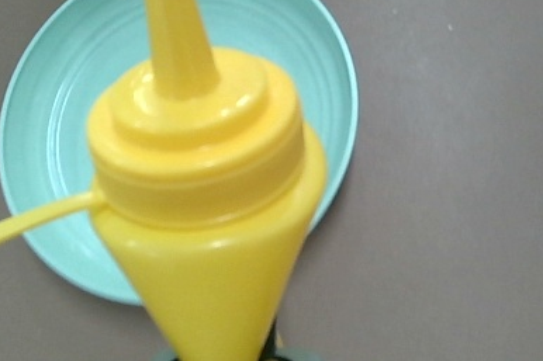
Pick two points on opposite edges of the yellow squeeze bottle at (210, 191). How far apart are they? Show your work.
Physical size ≈ 3.9 cm
Opposite edges: (95, 164), (313, 216)
Size in pixels = √((313 − 95)² + (216 − 164)²) = 224 px
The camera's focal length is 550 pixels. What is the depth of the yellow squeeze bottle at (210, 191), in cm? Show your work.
Depth = focal length × physical size / size in pixels = 550 × 3.9 / 224 = 9.6 cm
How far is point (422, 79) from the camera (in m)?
0.303
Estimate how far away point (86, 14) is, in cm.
33.0
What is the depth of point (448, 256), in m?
0.272
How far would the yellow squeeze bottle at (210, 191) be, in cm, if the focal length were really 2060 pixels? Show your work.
Depth = focal length × physical size / size in pixels = 2060 × 3.9 / 224 = 35.9 cm
